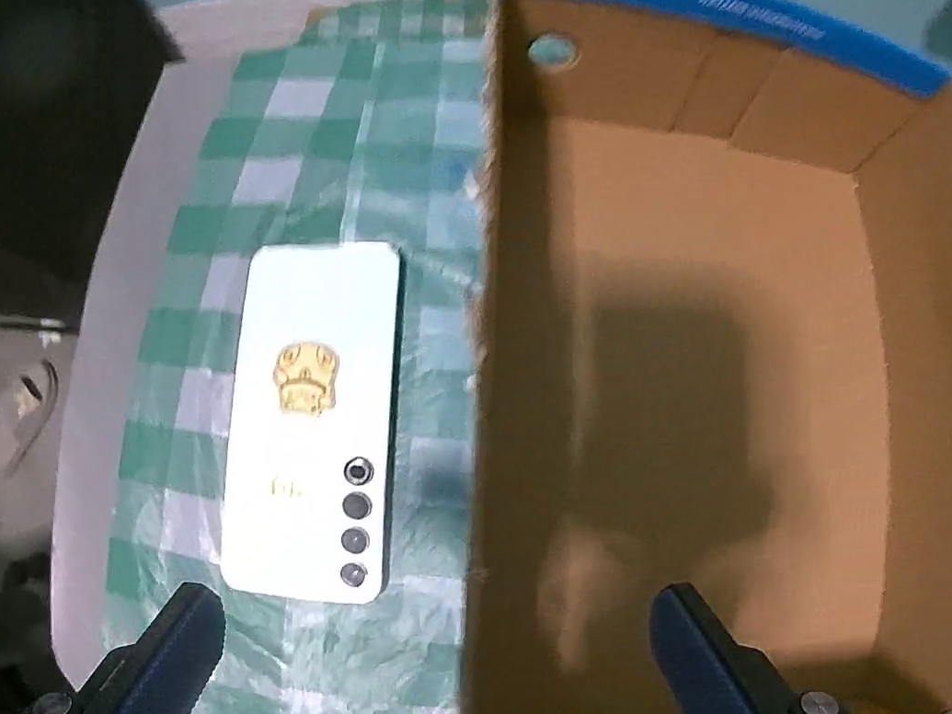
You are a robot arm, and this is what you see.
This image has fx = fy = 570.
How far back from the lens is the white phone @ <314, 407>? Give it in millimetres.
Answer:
249
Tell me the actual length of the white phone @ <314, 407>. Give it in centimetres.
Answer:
16.5
